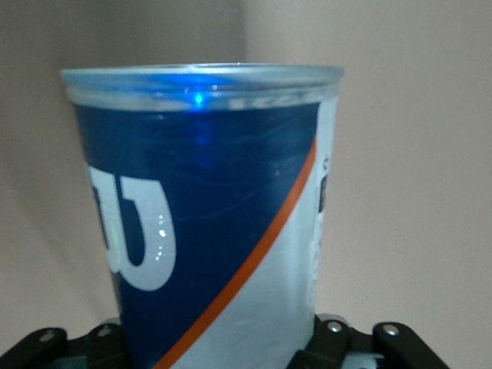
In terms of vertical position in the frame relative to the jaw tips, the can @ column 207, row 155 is further up.
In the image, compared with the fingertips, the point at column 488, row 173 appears higher.
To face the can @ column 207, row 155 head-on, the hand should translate 0.1 inches to the left and 3.0 inches up.
